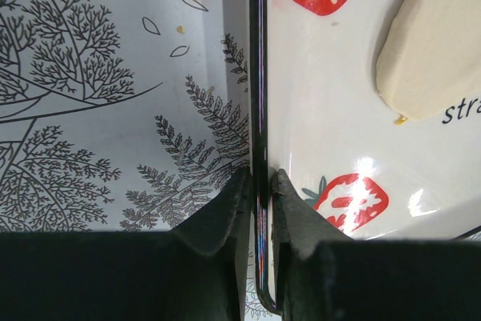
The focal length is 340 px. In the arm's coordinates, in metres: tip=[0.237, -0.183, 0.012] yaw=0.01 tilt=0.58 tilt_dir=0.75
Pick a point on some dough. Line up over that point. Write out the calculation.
Dough: at (475, 29)
Where the gripper would land: (259, 175)
Error right in the image: about 0.116 m
Error up in the image: about 0.054 m
Image right, in the arm's axes = (cos(yaw), sin(yaw)) = (cos(0.01), sin(0.01)) = (1.000, 0.010)
Image up, in the arm's axes = (-sin(yaw), cos(yaw)) = (-0.010, 1.000)
Move = error right * image right + error up * image up = 0.116 * (1.000, 0.010) + 0.054 * (-0.010, 1.000) = (0.115, 0.055) m
Goal = tip + move = (0.237, -0.183) + (0.115, 0.055) = (0.352, -0.128) m
Distance to move = sqrt(0.115^2 + 0.055^2) = 0.127 m
Lined up already (within 0.02 m)? 0.127 >= 0.02, so no
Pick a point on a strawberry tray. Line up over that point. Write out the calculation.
Strawberry tray: at (423, 178)
Where the gripper would land: (259, 175)
Error right in the image: about 0.115 m
Error up in the image: about -0.038 m
Image right, in the arm's axes = (cos(yaw), sin(yaw)) = (cos(0.01), sin(0.01)) = (1.000, 0.010)
Image up, in the arm's axes = (-sin(yaw), cos(yaw)) = (-0.010, 1.000)
Move = error right * image right + error up * image up = 0.115 * (1.000, 0.010) + (-0.038) * (-0.010, 1.000) = (0.115, -0.037) m
Goal = tip + move = (0.237, -0.183) + (0.115, -0.037) = (0.352, -0.220) m
Distance to move = sqrt(0.115^2 + (-0.037)^2) = 0.121 m
Lined up already (within 0.02 m)? 0.121 >= 0.02, so no
